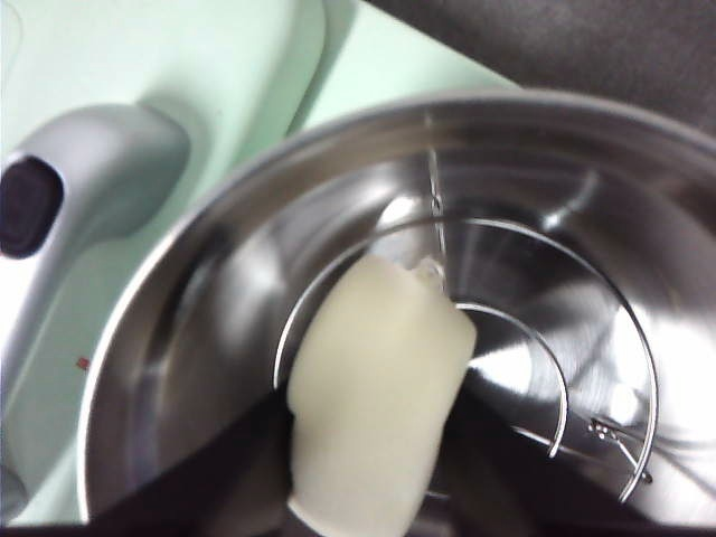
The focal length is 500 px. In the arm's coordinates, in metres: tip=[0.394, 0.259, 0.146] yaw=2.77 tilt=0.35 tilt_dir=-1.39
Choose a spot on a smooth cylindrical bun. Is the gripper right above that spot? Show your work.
Smooth cylindrical bun: at (374, 408)
Going straight down, the gripper lands at: (371, 388)
Gap right in the image ≈ 0.006 m
Gap up in the image ≈ 0.006 m, after correcting for the viewing angle (in raw pixels, the point is below the landing spot)
Image right, in the arm's axes = (cos(yaw), sin(yaw)) = (cos(2.77), sin(2.77)) = (-0.932, 0.363)
Image up, in the arm's axes = (-sin(yaw), cos(yaw)) = (-0.363, -0.932)
Move = gap right * image right + gap up * image up = 0.006 * (-0.932, 0.363) + 0.006 * (-0.363, -0.932) = (-0.008, -0.003) m
New position = tip + move = (0.394, 0.259) + (-0.008, -0.003) = (0.386, 0.256) m
Distance to move = sqrt((-0.008)^2 + (-0.003)^2) = 0.009 m
Lined up (within 0.02 m)? 0.009 < 0.02, so yes
